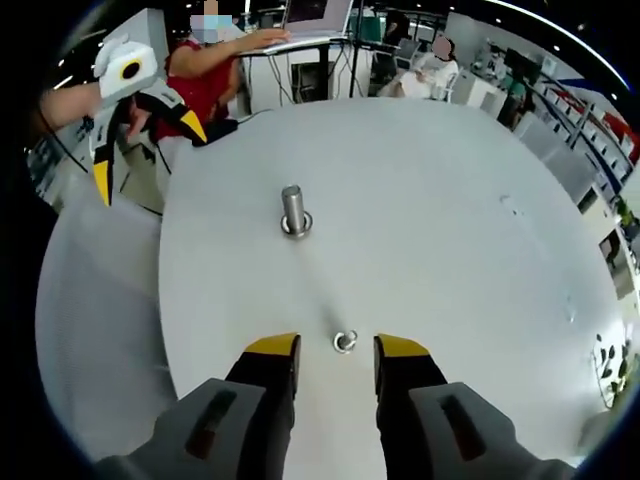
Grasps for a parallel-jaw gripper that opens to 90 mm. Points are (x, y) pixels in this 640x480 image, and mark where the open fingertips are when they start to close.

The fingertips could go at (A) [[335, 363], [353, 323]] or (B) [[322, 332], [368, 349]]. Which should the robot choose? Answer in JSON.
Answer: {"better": "B", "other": "slips"}

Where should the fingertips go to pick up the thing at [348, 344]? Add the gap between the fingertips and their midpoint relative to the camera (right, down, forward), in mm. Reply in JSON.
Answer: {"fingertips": [[329, 326], [360, 357]], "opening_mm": 42, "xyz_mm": [16, 92, 185]}

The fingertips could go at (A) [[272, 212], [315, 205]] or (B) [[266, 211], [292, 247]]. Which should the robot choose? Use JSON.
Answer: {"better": "A", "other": "slips"}

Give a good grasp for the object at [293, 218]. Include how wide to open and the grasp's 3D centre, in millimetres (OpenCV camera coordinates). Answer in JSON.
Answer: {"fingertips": [[280, 215], [307, 207]], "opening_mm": 31, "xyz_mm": [-36, -35, 222]}

